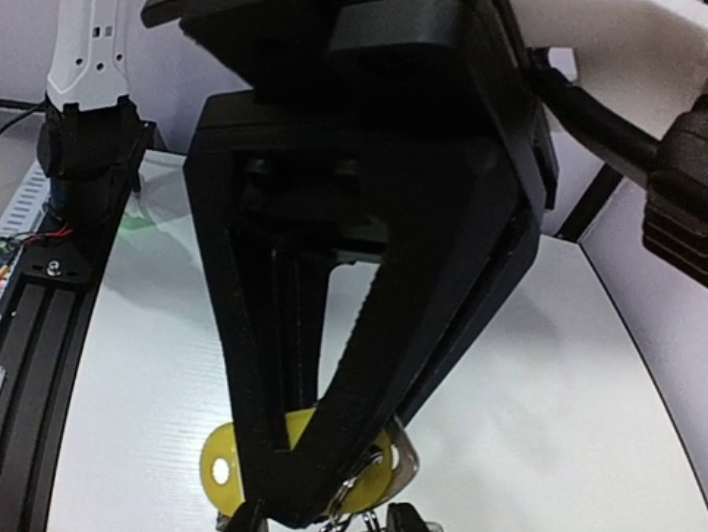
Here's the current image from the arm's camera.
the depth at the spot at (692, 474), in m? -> 0.510
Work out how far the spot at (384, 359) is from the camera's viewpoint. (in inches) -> 3.1
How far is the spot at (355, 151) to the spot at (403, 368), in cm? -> 3.6
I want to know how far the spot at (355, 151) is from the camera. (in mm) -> 80
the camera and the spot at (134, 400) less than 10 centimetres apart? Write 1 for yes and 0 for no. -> 0
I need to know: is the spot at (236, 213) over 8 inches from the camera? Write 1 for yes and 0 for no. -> 0
